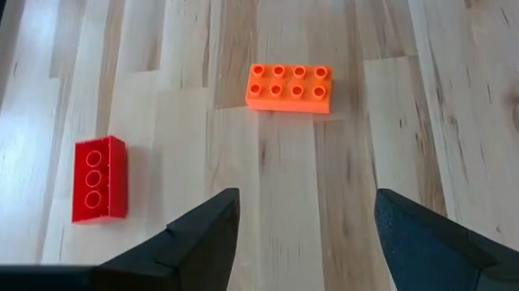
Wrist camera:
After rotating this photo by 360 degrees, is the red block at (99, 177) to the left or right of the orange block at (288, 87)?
Left.
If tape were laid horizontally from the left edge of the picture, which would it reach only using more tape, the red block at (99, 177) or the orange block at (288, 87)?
The orange block.
